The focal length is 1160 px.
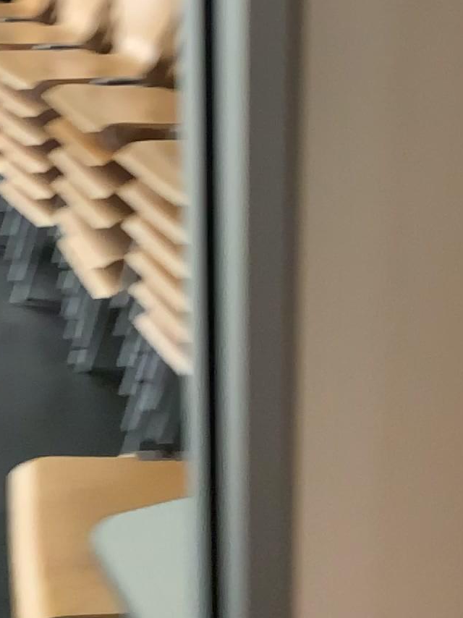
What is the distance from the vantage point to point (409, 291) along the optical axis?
2.67 feet

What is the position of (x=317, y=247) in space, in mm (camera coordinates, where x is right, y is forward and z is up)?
(57, 774, 41)

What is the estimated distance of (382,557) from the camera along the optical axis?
90 cm

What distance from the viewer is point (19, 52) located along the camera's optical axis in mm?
2208

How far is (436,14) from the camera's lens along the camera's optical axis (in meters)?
0.74

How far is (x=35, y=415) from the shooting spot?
2.71 meters

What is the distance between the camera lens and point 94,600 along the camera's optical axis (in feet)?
6.43

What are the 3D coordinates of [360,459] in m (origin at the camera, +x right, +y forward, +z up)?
(0.09, 0.86, -0.11)

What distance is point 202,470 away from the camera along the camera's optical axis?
1.36 meters

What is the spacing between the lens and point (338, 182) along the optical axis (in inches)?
29.9

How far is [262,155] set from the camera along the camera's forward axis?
2.36 feet

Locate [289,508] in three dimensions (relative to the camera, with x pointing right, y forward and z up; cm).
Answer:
(4, 84, -14)
